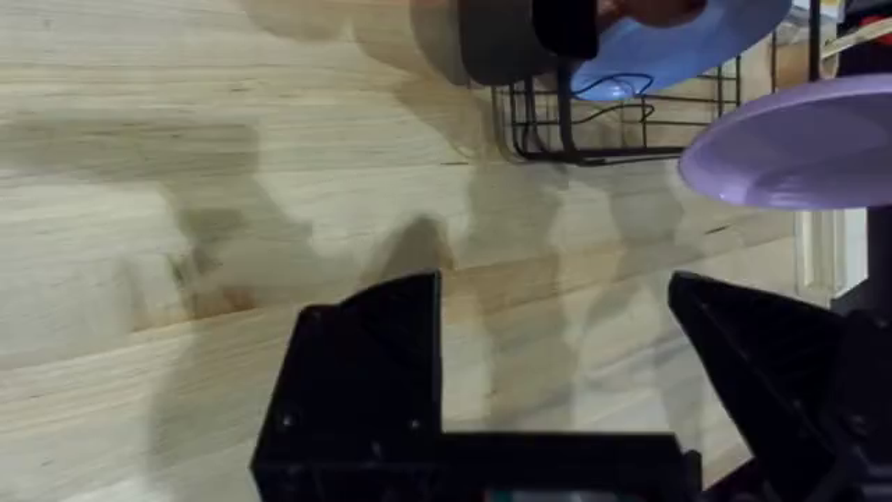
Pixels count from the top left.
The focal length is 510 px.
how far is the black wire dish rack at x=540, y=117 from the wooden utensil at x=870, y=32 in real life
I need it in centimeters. 55.4 centimetres.
